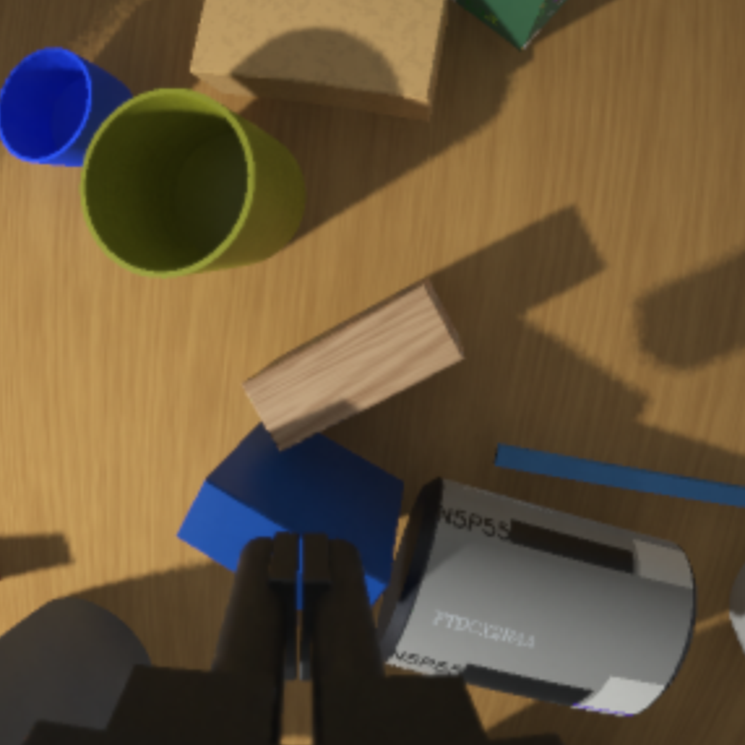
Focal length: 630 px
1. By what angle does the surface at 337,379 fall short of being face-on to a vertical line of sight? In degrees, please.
0
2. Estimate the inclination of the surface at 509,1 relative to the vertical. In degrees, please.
0
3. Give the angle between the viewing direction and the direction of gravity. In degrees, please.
13
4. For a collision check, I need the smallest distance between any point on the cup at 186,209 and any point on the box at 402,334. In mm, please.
37
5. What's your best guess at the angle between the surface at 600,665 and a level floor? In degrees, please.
2
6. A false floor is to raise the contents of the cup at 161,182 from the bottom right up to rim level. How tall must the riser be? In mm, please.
71
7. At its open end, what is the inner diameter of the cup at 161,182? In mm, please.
54
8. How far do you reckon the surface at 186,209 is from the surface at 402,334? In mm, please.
112
